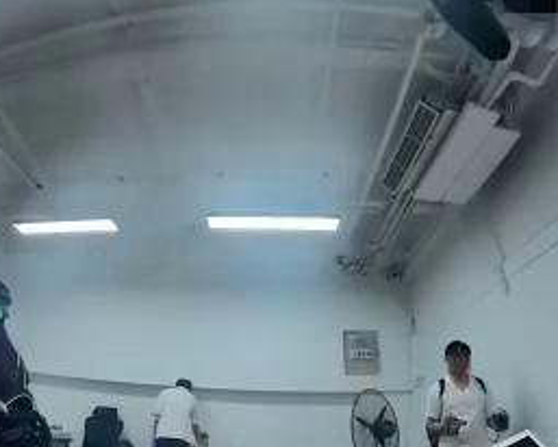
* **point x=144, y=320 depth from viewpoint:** 12.8ft
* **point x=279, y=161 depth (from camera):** 10.7ft
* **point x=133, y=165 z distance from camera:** 10.5ft
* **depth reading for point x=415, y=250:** 13.1ft
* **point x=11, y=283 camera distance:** 13.2ft
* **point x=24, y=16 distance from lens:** 6.1ft
